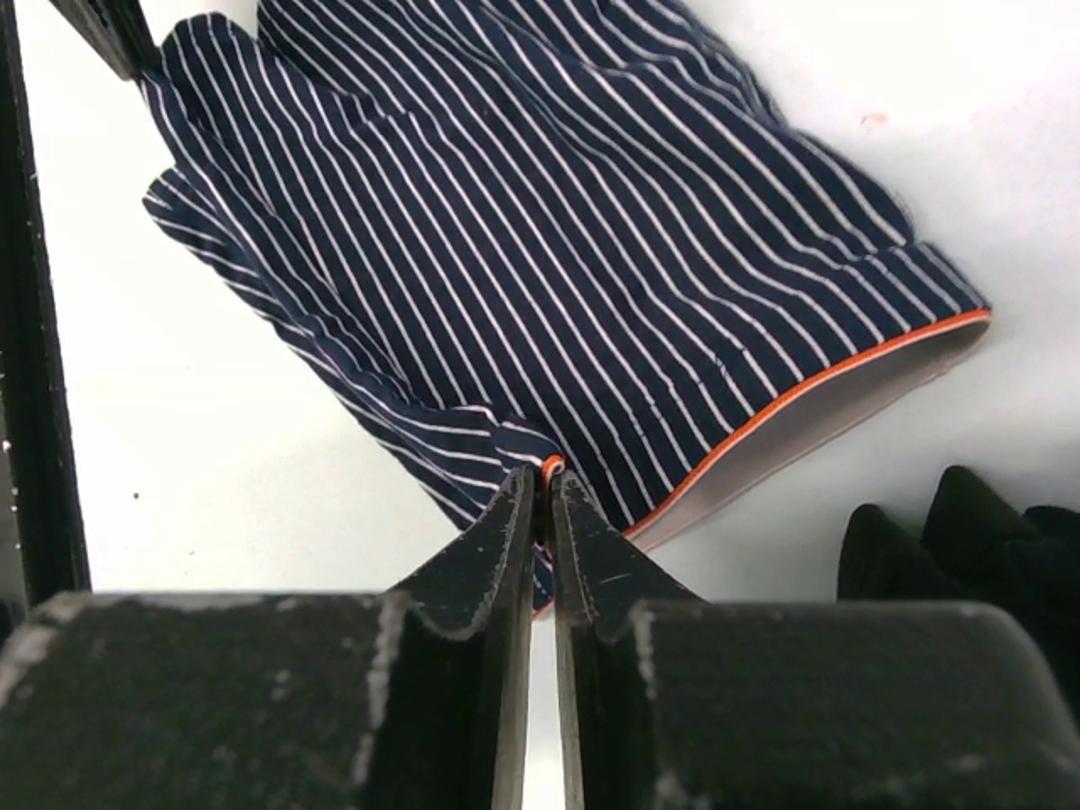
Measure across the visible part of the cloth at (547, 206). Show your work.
Real size ≈ 16.6 cm
Endpoints: (347, 406), (716, 39)
Apparent size = √((716 − 347)² + (406 − 39)²) = 520 px
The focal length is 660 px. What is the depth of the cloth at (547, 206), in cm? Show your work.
Depth = focal length × real size ÷ apparent size = 660 × 16.6 ÷ 520 = 21.1 cm
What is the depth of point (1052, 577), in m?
0.130
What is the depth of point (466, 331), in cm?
21.6
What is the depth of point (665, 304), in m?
0.196
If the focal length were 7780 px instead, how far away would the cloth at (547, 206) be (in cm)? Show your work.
Depth = focal length × real size ÷ apparent size = 7780 × 16.6 ÷ 520 = 248.4 cm
